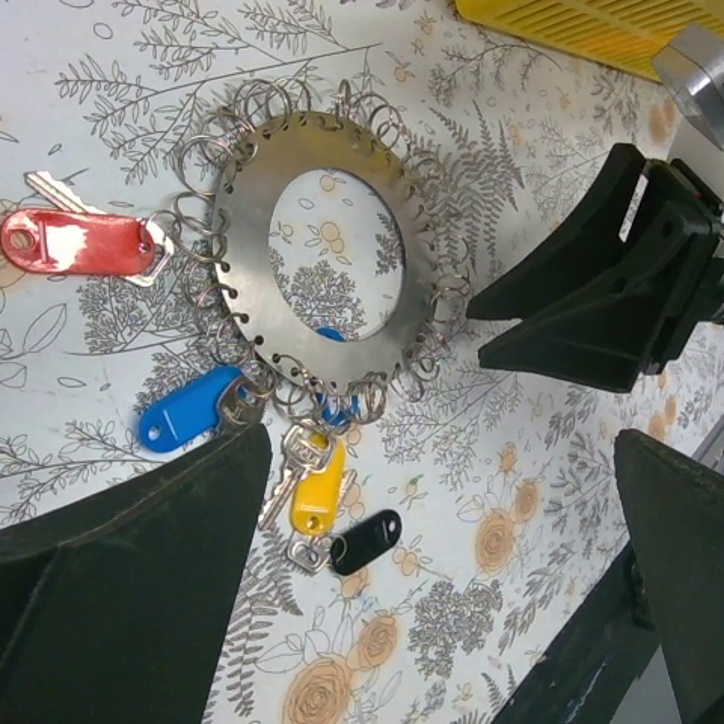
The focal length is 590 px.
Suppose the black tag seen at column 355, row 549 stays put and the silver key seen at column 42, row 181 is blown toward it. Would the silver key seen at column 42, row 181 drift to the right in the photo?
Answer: yes
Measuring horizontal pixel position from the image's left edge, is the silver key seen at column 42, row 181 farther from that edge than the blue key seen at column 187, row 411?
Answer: no
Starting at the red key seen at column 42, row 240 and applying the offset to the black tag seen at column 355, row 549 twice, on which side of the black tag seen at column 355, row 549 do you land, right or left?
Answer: right
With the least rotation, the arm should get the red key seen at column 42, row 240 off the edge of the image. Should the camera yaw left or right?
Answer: right
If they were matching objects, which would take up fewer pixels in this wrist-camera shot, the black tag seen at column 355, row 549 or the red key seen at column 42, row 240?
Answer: the black tag
